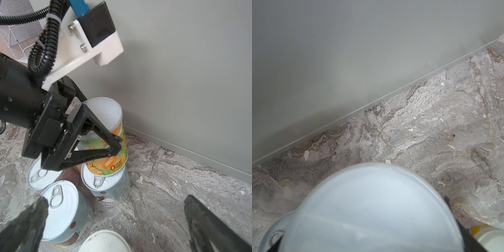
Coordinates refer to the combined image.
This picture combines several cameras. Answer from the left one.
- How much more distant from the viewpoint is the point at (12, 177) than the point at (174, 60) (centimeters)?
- about 14.4 cm
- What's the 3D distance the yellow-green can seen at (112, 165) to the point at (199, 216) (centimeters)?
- about 13.1 cm
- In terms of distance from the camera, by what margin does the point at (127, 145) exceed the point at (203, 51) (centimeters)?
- about 17.0 cm
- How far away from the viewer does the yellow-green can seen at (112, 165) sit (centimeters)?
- about 20.0 cm
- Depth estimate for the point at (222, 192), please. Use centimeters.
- about 23.6 cm
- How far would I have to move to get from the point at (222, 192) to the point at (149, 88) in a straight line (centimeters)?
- about 19.2 cm
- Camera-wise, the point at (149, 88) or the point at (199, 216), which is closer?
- the point at (199, 216)
